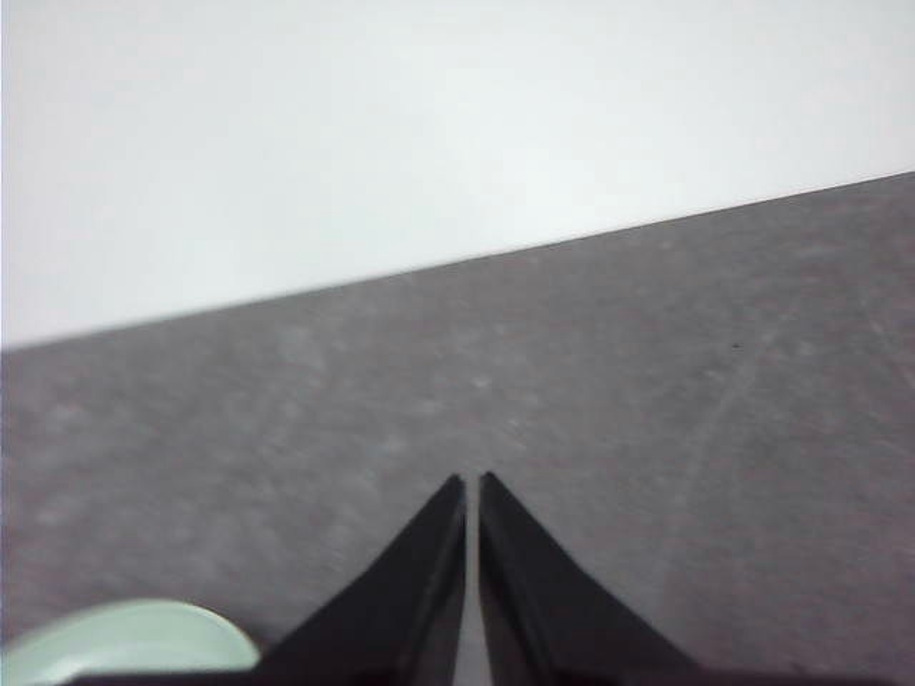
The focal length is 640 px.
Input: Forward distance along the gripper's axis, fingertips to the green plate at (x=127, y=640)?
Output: 14.4 cm
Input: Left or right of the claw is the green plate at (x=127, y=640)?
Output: Left
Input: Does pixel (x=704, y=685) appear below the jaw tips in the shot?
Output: Yes
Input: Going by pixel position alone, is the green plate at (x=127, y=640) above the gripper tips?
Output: No
